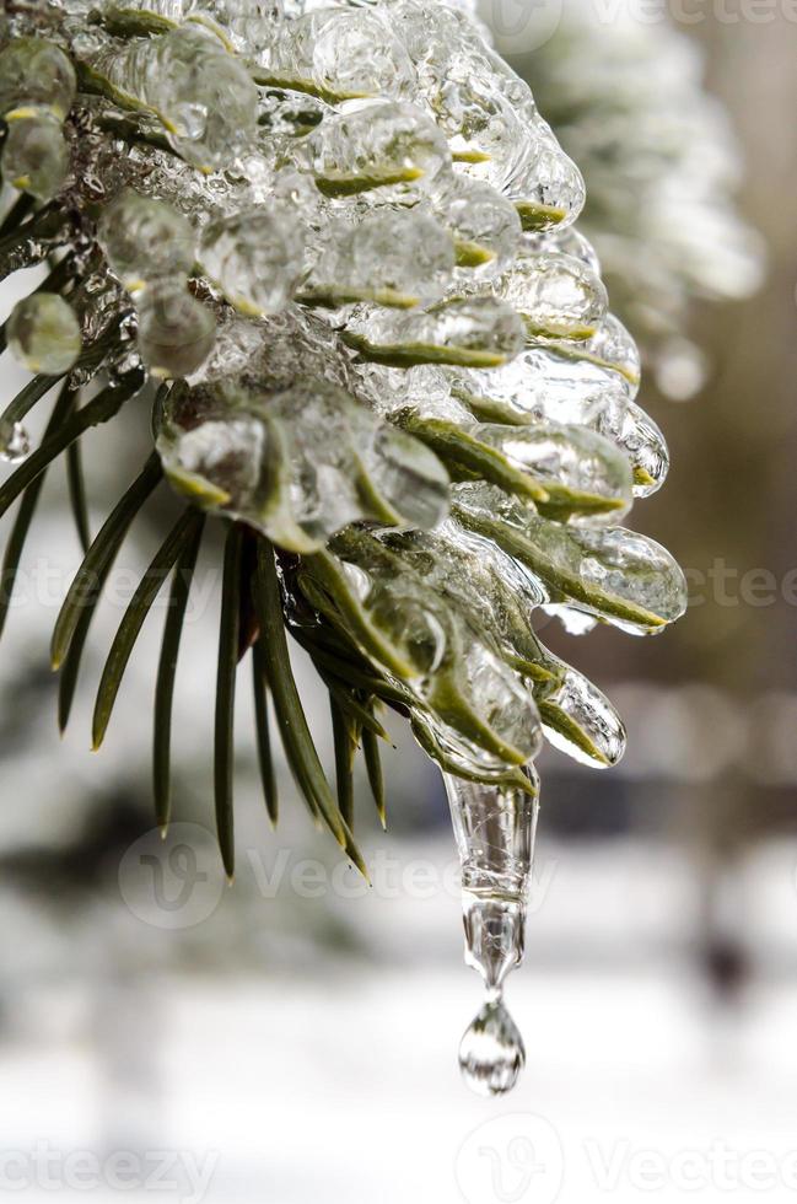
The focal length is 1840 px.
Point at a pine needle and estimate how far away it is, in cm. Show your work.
Location: (226, 695)
Edge pixels: (229, 877), (233, 523)
Span in the image = √((233 − 229)² + (877 − 523)²) = 354 px
Real span ≈ 1.9 cm
Depth = focal length × real span / span in the image = 1840 × 1.9 / 354 = 9.9 cm
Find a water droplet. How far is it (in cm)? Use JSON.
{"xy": [491, 1051], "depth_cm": 10.0}
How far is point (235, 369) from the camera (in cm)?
8.6
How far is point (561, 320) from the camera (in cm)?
9.3
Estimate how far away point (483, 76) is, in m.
0.09
